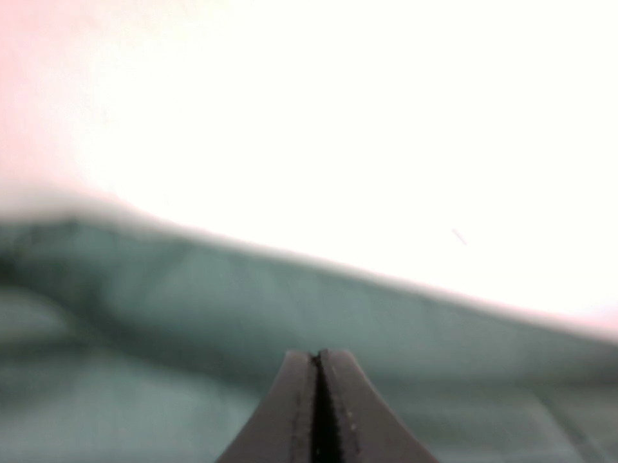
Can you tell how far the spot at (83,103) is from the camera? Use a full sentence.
The estimated depth of the spot at (83,103) from the camera is 258 millimetres.
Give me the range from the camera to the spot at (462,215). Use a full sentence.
The spot at (462,215) is at a depth of 249 millimetres.
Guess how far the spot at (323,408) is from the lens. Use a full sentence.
The range from the camera to the spot at (323,408) is 93 millimetres.
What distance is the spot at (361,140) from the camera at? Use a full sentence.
The spot at (361,140) has a depth from the camera of 257 millimetres.
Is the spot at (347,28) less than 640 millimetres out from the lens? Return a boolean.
True
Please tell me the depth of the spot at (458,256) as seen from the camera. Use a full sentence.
The depth of the spot at (458,256) is 245 millimetres.
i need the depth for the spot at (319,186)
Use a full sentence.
Along the camera's viewing axis, the spot at (319,186) is 252 millimetres out.
